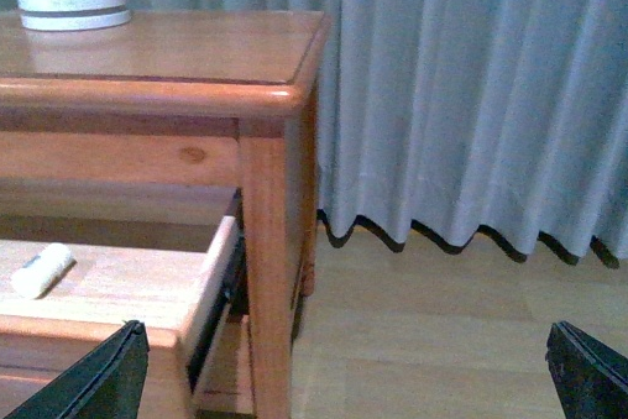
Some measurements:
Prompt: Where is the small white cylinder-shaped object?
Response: It's inside the drawer on the left.

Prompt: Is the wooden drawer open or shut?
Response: The drawer is open.

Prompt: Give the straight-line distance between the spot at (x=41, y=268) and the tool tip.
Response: about 16.5 inches

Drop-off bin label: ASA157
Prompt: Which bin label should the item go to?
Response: It should go to the bin labelled ASA157.

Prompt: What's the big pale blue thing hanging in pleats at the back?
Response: It's a curtain with a dark bottom edge.

